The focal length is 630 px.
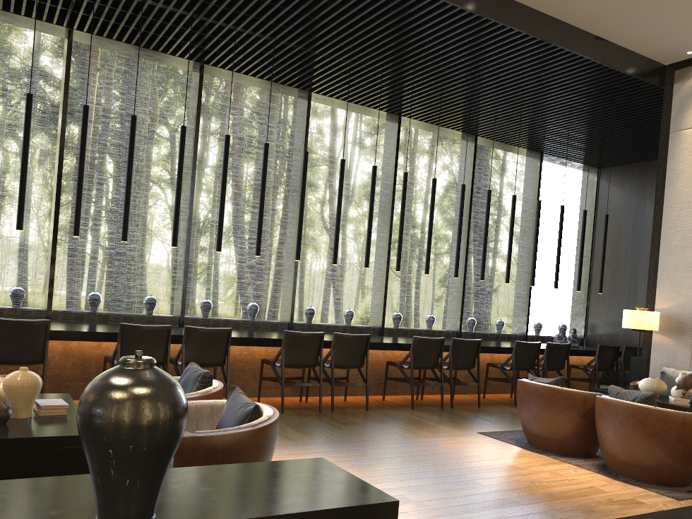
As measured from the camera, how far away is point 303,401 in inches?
273

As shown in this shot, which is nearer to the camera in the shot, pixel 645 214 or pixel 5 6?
pixel 5 6

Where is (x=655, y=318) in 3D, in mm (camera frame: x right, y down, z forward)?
(3405, 646, 6836)

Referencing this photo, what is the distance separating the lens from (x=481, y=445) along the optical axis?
543cm

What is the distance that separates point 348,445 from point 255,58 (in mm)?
4877

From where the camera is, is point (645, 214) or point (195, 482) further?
point (645, 214)

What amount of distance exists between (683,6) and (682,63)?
138 centimetres

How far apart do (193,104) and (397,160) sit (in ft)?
9.98

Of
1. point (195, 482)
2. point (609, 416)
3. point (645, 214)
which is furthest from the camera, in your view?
point (645, 214)

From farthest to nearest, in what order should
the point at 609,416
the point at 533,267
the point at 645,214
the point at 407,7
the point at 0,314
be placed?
the point at 645,214 → the point at 533,267 → the point at 0,314 → the point at 407,7 → the point at 609,416

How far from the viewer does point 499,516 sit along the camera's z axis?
358 centimetres

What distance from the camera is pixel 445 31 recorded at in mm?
6524

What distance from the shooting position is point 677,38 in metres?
6.69

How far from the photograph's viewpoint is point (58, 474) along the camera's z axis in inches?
104

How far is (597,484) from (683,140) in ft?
14.6

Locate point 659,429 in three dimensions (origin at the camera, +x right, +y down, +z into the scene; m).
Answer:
(2.27, 1.23, 4.44)

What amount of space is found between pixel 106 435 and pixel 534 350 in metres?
7.14

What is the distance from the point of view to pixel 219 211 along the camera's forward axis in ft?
22.2

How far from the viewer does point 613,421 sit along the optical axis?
464 centimetres

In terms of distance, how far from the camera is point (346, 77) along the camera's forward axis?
806 centimetres

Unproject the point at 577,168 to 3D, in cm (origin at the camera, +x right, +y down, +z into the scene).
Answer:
(421, -164, 1146)

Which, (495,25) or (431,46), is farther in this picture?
(431,46)

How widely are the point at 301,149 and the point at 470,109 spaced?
94.6 inches
